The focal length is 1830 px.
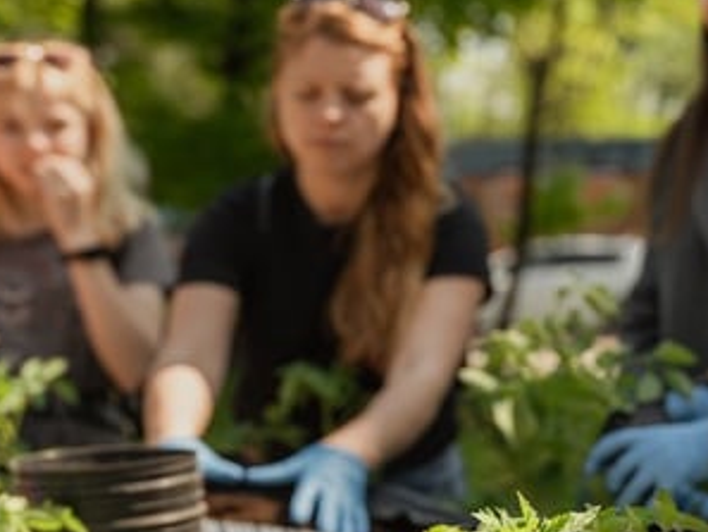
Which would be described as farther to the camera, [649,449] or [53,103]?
[53,103]

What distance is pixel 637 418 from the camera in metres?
2.85

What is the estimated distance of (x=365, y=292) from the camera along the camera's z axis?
3.24 meters

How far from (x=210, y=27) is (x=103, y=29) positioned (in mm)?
785

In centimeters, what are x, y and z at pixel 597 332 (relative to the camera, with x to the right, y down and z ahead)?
(45, 12, 337)

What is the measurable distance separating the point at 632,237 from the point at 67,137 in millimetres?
14052

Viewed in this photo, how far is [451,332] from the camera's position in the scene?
320cm

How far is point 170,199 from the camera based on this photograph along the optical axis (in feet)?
28.0

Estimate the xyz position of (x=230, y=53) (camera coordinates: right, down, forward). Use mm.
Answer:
(-595, -1021, 8877)

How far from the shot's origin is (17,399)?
9.06ft

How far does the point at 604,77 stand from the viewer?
58.1ft

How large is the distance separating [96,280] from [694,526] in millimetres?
2374

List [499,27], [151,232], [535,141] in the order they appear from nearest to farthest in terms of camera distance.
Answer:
[151,232], [499,27], [535,141]

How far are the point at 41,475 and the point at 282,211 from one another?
4.19ft

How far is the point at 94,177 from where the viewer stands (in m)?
3.84

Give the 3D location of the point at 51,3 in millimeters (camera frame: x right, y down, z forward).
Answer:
(-1580, -1370, 9684)

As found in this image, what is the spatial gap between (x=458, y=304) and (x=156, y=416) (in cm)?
56

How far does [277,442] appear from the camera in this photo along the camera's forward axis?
131 inches

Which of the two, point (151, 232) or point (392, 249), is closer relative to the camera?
point (392, 249)

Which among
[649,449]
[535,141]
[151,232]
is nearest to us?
[649,449]

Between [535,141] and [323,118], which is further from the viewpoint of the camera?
[535,141]

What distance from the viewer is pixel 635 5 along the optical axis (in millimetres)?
9511

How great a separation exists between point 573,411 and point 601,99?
17187 mm
